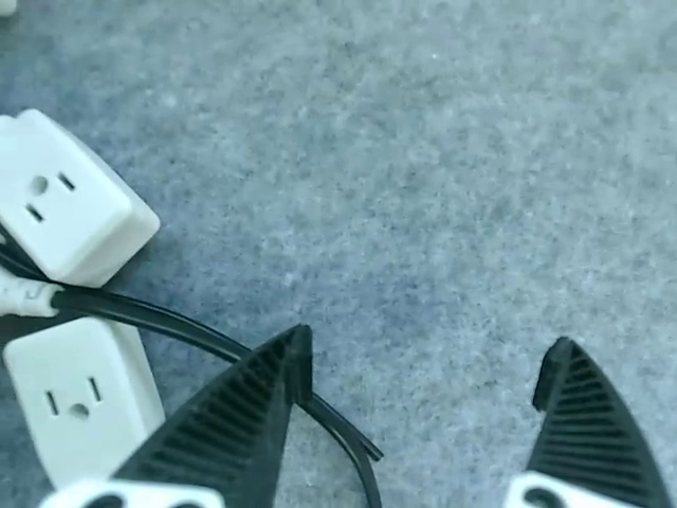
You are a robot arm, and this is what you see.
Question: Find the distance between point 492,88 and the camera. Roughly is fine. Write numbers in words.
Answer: one hundred seventy-one millimetres

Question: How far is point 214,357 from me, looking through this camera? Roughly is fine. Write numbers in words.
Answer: one hundred fifty-five millimetres

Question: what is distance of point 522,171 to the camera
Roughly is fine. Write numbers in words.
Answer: one hundred sixty-eight millimetres

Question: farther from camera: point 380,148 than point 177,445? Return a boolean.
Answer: true

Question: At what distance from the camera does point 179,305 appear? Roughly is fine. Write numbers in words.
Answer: one hundred fifty-nine millimetres

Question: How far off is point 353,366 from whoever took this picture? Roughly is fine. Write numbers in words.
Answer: one hundred fifty-six millimetres

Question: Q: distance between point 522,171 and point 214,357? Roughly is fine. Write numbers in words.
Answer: one hundred twenty-two millimetres

